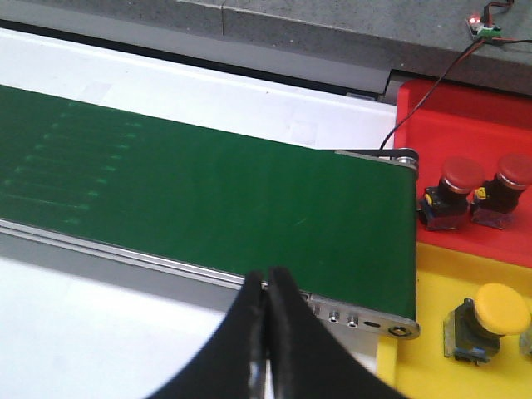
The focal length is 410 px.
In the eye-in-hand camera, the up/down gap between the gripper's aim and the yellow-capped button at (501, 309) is 11.0 centimetres down.
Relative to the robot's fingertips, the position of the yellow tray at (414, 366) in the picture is lower.
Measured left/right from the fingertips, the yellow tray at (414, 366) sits 11.9 centimetres right.
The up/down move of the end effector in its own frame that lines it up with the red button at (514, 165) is 4.2 centimetres down.
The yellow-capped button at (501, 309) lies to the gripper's right.
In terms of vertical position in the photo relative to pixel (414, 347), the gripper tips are further up.
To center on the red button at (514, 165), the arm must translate right.
